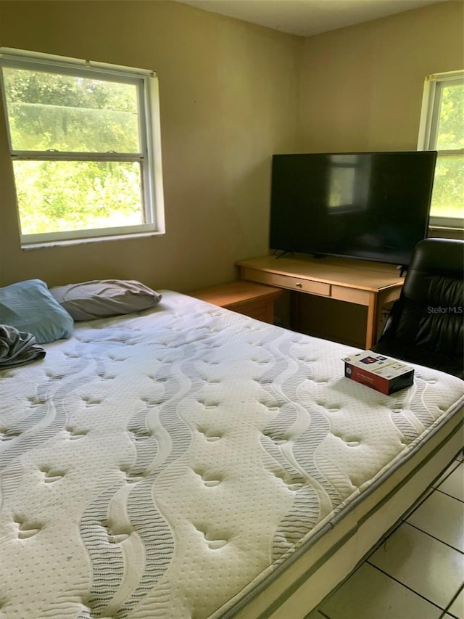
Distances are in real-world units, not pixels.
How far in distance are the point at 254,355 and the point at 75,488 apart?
102 centimetres

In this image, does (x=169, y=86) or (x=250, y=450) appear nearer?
(x=250, y=450)

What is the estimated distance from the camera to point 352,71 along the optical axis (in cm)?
339

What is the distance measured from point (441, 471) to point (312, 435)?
57 cm

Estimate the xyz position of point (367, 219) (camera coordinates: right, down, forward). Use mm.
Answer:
(940, -625, 3166)

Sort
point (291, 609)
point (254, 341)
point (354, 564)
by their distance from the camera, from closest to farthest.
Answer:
point (291, 609)
point (354, 564)
point (254, 341)

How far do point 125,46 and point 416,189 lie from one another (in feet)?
6.51

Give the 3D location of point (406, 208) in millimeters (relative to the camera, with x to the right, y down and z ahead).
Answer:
(1134, -655, 2963)

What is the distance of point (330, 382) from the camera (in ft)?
5.74

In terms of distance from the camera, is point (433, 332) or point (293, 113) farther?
point (293, 113)

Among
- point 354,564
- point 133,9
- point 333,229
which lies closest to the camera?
point 354,564

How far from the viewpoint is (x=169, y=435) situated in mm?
1418

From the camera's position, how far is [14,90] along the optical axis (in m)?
2.47

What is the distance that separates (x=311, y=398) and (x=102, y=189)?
6.64 ft

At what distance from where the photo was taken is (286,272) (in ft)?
10.8

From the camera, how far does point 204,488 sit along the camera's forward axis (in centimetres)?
118

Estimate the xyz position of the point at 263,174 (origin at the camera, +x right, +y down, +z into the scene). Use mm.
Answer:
(254, -1086, 3670)

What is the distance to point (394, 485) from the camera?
1.34 m

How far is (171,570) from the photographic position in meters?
0.93

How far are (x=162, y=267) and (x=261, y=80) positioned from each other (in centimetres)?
163

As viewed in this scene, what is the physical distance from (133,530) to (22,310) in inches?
59.8

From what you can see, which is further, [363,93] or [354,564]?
[363,93]

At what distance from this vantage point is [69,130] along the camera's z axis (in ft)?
8.85
